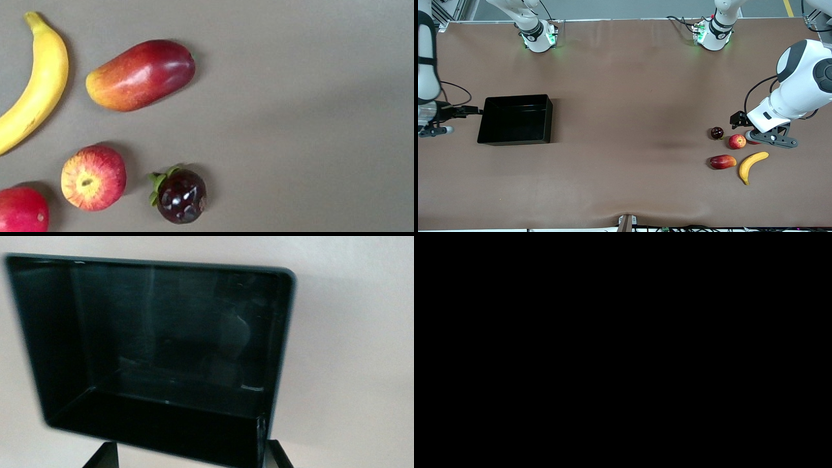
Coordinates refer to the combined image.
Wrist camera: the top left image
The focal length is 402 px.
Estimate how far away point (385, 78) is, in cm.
45.8
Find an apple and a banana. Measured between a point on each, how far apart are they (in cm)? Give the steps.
Apple: at (94, 178), depth ~ 42.8 cm
Banana: at (26, 93), depth ~ 45.3 cm
Offset across the image ~ 12.5 cm
Depth offset = 45.3 - 42.8 = 2.5 cm
Distance = sqrt(offset across the image**2 + depth offset**2) = sqrt(12.5**2 + 2.5**2) = 12.7 cm
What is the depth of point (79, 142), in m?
0.49
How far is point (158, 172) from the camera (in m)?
0.49
